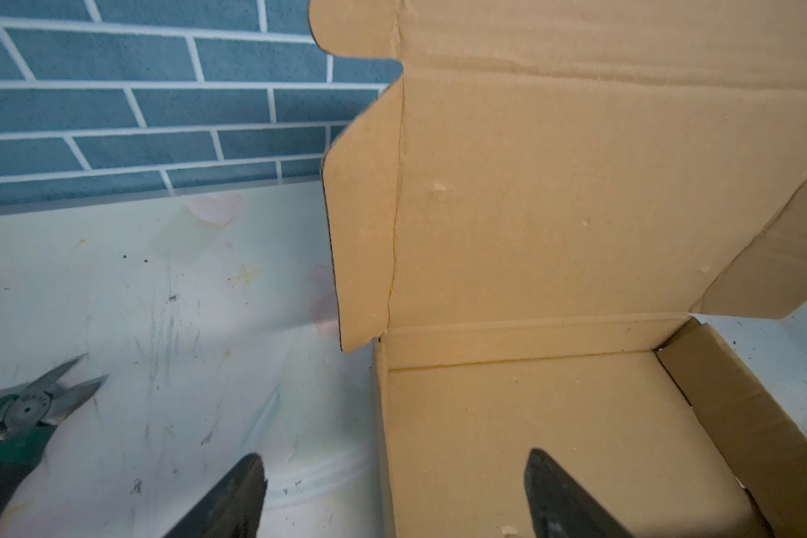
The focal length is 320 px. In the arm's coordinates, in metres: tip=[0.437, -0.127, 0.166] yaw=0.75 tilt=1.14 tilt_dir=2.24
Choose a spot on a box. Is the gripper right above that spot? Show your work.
Box: pixel (594, 175)
Going straight down, the gripper lands at: (344, 514)
Offset right in the picture ≈ 0.109 m
Offset up in the picture ≈ 0.128 m
Picture right, in the arm's axes = (cos(yaw), sin(yaw)) = (cos(0.75), sin(0.75)) = (0.732, 0.682)
Picture up, in the arm's axes = (-sin(yaw), cos(yaw)) = (-0.682, 0.732)
Move = offset right * picture right + offset up * picture up = 0.109 * (0.732, 0.682) + 0.128 * (-0.682, 0.732) = (-0.008, 0.168) m
Target = tip + move = (0.437, -0.127) + (-0.008, 0.168) = (0.429, 0.041) m
Distance to move = sqrt((-0.008)^2 + 0.168^2) = 0.168 m
Lined up (within 0.02 m)? 0.168 >= 0.02, so no
